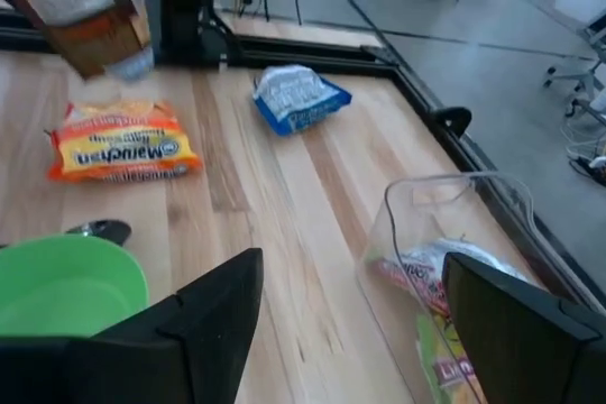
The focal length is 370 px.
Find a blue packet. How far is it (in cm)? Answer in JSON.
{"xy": [296, 97], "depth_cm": 47.8}
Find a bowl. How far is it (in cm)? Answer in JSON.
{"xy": [57, 285], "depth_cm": 28.2}
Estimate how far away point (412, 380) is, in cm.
30.9
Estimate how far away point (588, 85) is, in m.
3.14
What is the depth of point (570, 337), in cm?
6.0
